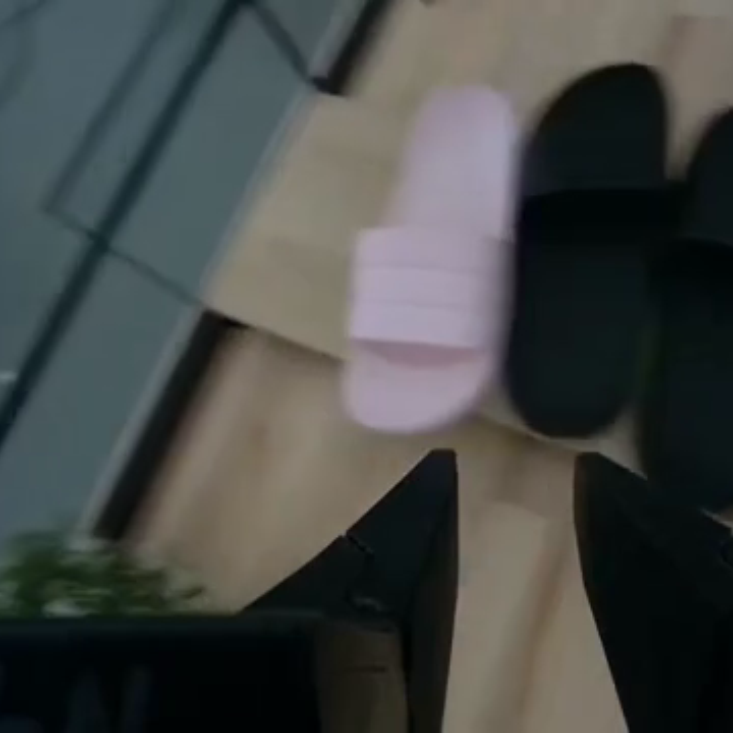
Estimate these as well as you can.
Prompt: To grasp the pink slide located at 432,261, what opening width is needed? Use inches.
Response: ~3.8 inches

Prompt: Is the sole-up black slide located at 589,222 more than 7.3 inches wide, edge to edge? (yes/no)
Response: no

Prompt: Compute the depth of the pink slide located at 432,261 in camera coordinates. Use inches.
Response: ~15.8 inches

